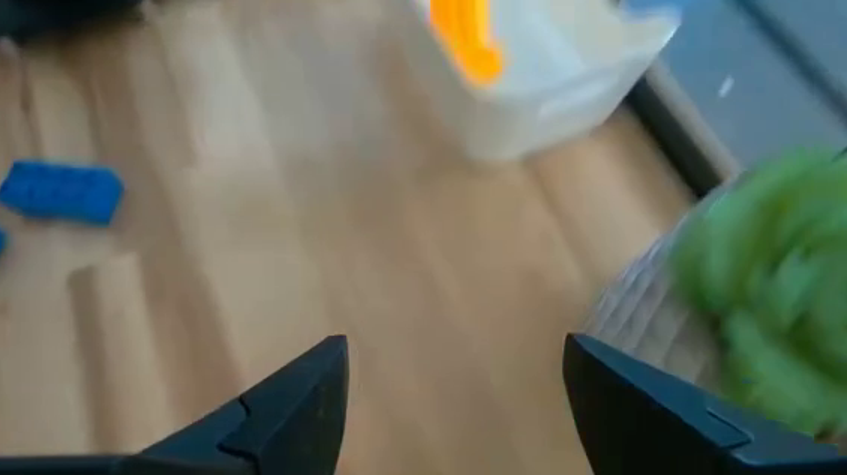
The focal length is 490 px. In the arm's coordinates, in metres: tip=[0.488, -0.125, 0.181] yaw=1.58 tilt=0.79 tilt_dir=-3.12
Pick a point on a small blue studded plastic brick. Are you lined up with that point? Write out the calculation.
Small blue studded plastic brick: pixel (48, 189)
Going straight down, the gripper lands at: (434, 440)
Offset right in the picture ≈ -0.252 m
Offset up in the picture ≈ 0.150 m
Picture right, in the arm's axes = (cos(yaw), sin(yaw)) = (cos(1.58), sin(1.58)) = (-0.009, 1.000)
Picture up, in the arm's axes = (-sin(yaw), cos(yaw)) = (-1.000, -0.009)
Move = offset right × picture right + offset up × picture up = -0.252 × (-0.009, 1.000) + 0.150 × (-1.000, -0.009) = (-0.148, -0.253) m
Target = tip + move = (0.488, -0.125) + (-0.148, -0.253) = (0.340, -0.378) m
Distance to move = √((-0.148)² + (-0.253)²) = 0.293 m
Lined up (within 0.02 m)? 0.293 ≥ 0.02, so no
